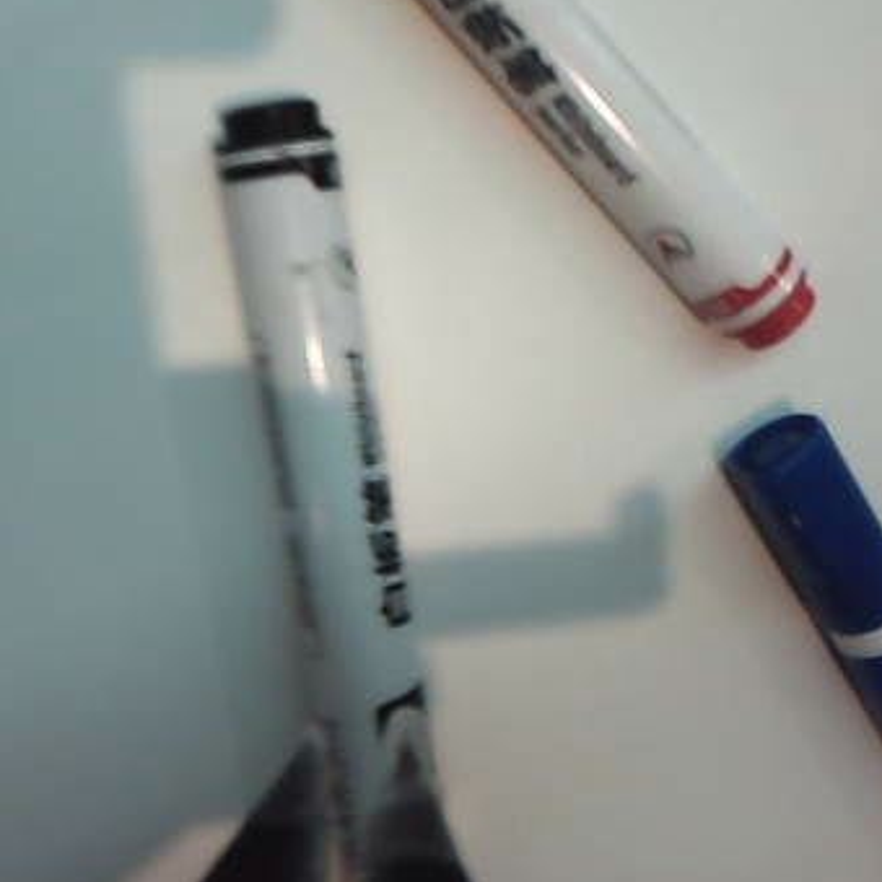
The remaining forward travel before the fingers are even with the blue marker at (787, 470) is 72 mm.
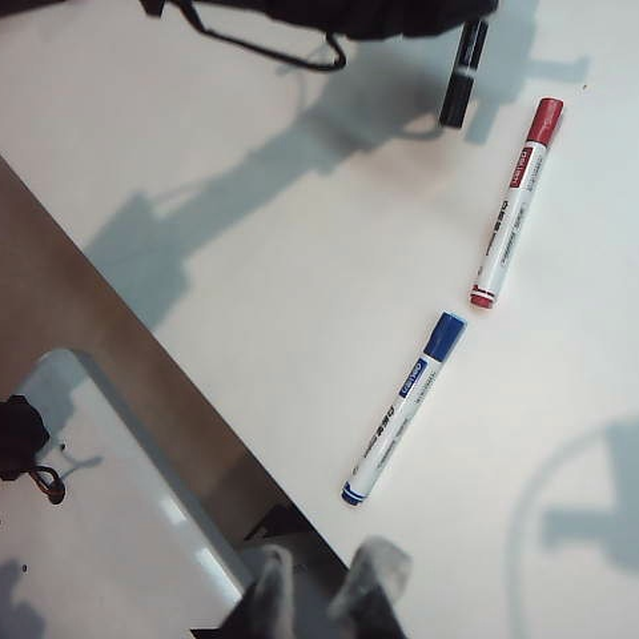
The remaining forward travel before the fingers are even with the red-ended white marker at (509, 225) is 311 mm.
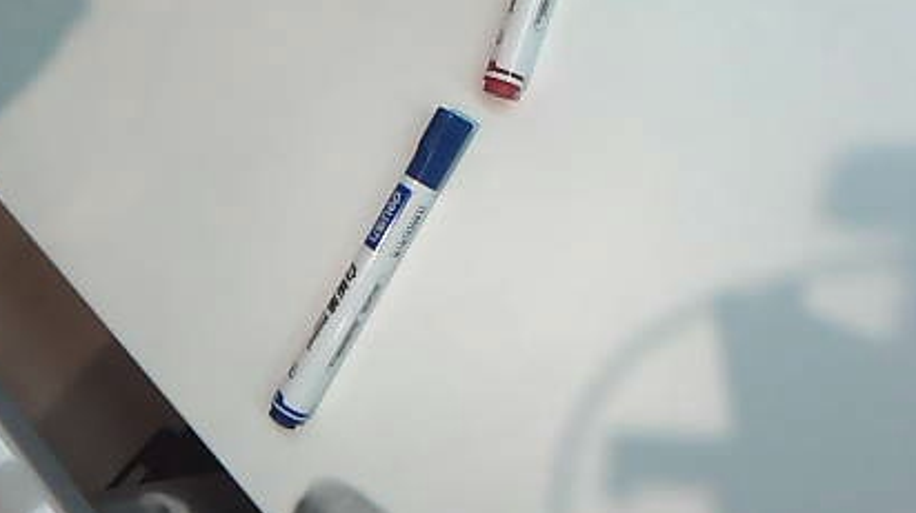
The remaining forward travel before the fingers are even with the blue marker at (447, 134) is 277 mm.
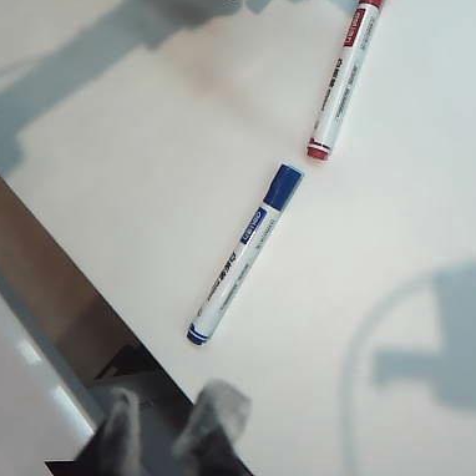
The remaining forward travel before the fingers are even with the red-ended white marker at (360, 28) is 331 mm.
